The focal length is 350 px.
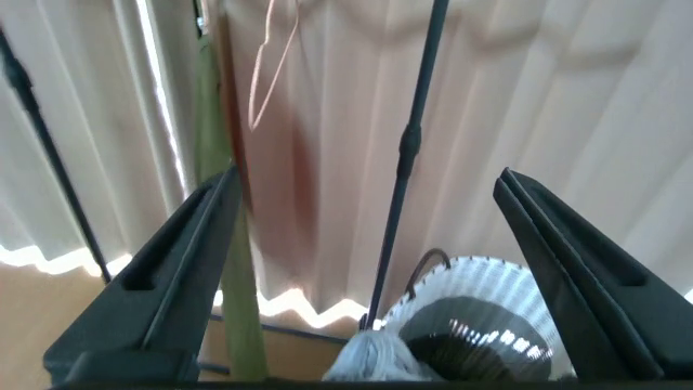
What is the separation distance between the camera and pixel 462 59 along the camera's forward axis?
27.01 inches

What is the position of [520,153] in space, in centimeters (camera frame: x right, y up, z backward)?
(40.4, 9.6, -81.1)

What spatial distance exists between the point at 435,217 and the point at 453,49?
433 millimetres

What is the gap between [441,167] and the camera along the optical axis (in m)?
0.84

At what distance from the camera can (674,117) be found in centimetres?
73.8

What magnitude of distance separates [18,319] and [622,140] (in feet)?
5.61

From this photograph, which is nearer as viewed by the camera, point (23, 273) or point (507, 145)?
point (507, 145)

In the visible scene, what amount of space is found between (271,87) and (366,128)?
0.736 ft

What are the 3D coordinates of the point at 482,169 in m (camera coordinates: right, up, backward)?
(0.328, 0.060, -0.843)

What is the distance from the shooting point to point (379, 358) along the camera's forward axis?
1.935 feet

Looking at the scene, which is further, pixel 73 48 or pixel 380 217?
pixel 380 217

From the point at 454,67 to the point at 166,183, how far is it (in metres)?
0.74

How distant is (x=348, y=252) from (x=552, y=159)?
59.0 cm

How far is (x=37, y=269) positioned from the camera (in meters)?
1.19

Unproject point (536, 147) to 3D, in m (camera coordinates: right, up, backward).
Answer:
(0.436, 0.107, -0.800)

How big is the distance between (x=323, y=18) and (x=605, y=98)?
0.60 meters

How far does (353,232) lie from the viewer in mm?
999

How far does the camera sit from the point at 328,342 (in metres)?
1.07

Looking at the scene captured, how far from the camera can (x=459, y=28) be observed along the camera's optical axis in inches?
25.73

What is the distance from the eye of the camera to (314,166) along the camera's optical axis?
872 mm
